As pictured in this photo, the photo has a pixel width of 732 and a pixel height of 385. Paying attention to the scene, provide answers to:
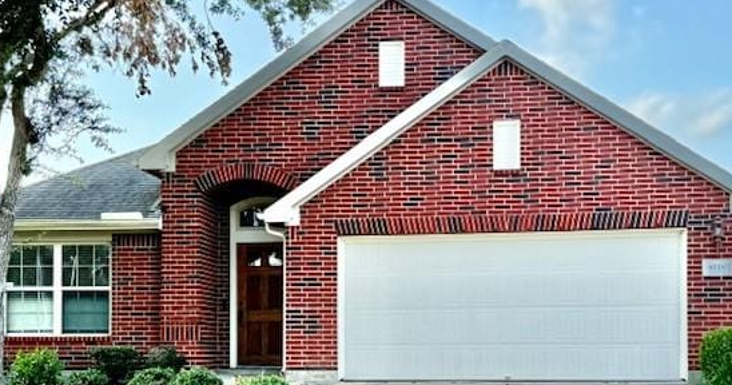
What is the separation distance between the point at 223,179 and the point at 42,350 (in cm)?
397

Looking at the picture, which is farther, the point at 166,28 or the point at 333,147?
the point at 333,147

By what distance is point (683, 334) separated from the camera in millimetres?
16687

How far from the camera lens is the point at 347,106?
1895cm

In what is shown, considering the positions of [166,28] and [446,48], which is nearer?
[166,28]

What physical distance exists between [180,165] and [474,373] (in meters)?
5.93

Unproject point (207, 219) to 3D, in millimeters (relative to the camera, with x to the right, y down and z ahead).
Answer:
(-2678, 463, 19158)

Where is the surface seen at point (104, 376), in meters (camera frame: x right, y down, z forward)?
(-4.00, 2.82, 17.32)

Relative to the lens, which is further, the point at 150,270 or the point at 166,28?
the point at 150,270

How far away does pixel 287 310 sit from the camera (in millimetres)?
17328

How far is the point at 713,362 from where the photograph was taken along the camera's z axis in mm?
15915

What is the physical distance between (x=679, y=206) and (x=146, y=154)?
8485 mm

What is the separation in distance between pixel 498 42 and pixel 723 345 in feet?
18.1

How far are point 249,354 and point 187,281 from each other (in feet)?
6.89

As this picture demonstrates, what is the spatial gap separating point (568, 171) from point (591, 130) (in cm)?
70

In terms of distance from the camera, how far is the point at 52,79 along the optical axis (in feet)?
47.8

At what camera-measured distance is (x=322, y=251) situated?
1728 centimetres

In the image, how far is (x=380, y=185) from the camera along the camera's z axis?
1716 centimetres

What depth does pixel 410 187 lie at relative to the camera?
17.1m

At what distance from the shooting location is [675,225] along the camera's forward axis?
16.7 m

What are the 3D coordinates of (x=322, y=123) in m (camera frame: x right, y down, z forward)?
(-0.72, -1.15, 18.92)
